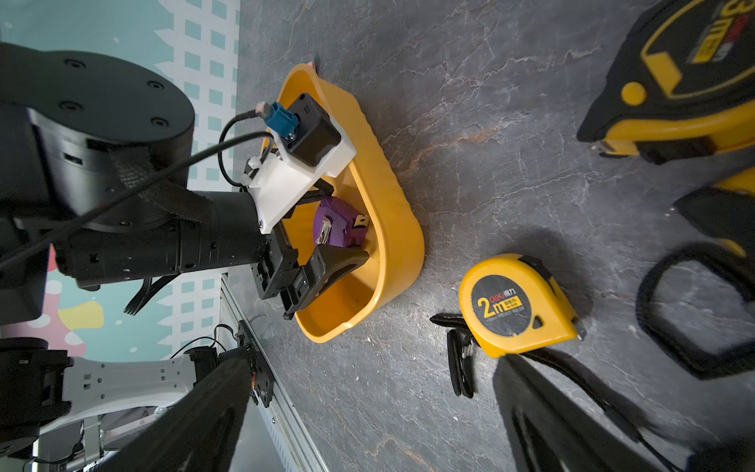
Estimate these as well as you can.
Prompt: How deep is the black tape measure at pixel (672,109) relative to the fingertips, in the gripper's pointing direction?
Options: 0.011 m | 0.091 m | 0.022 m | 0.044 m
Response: 0.044 m

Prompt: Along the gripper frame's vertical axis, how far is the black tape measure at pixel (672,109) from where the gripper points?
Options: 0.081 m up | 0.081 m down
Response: 0.081 m up

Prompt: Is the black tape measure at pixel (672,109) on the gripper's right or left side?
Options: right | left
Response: right

